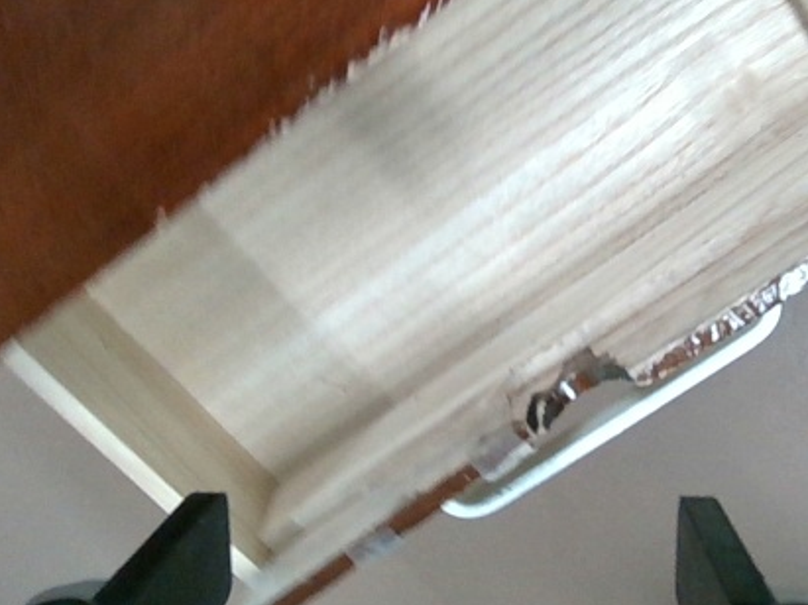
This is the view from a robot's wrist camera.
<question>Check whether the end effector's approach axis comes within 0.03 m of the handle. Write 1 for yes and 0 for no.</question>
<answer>0</answer>
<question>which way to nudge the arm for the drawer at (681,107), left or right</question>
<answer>right</answer>
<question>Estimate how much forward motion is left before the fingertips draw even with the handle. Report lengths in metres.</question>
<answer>0.155 m</answer>
